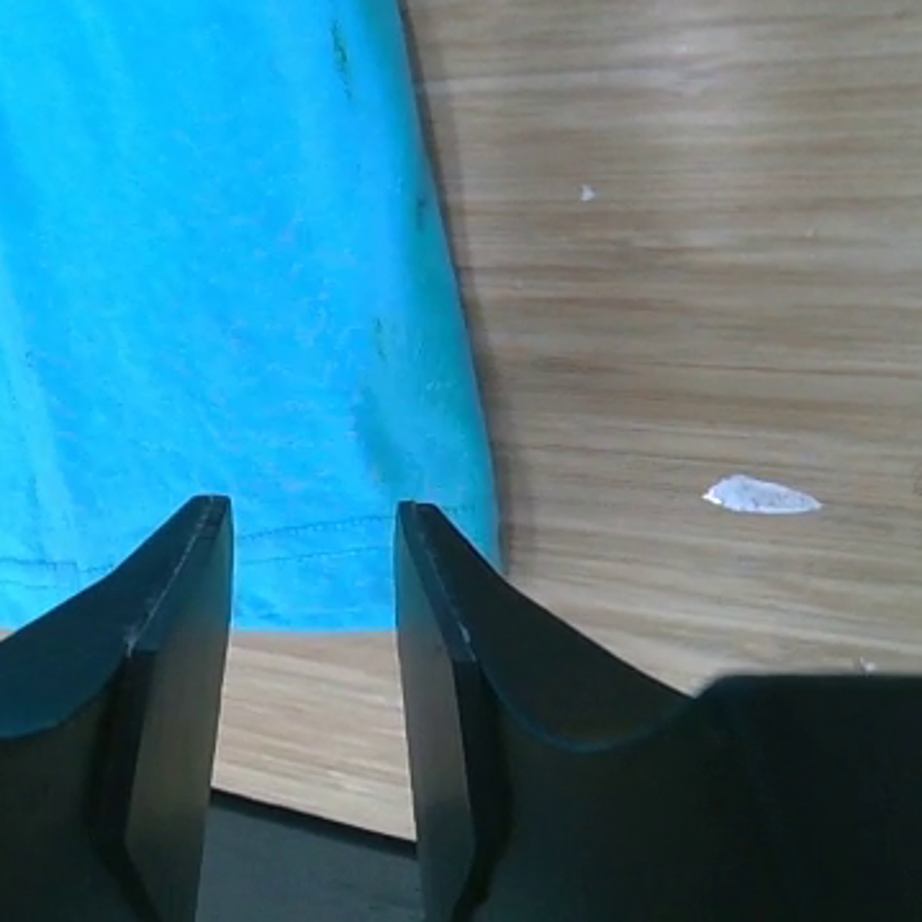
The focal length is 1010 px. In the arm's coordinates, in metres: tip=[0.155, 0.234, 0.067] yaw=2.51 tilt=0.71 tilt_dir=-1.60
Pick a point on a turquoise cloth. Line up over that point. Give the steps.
Turquoise cloth: pixel (11, 91)
Where the gripper would land: (432, 431)
Error right in the image ≈ -0.096 m
Error up in the image ≈ 0.062 m
Image right, in the arm's axes = (cos(yaw), sin(yaw)) = (cos(2.51), sin(2.51)) = (-0.807, 0.590)
Image up, in the arm's axes = (-sin(yaw), cos(yaw)) = (-0.590, -0.807)
Move = error right * image right + error up * image up = -0.096 * (-0.807, 0.590) + 0.062 * (-0.590, -0.807) = (0.041, -0.107) m
Target = tip + move = (0.155, 0.234) + (0.041, -0.107) = (0.196, 0.127) m
Distance to move = sqrt(0.041^2 + (-0.107)^2) = 0.115 m
Lined up to begin with (within 0.02 m)? 0.115 >= 0.02, so no
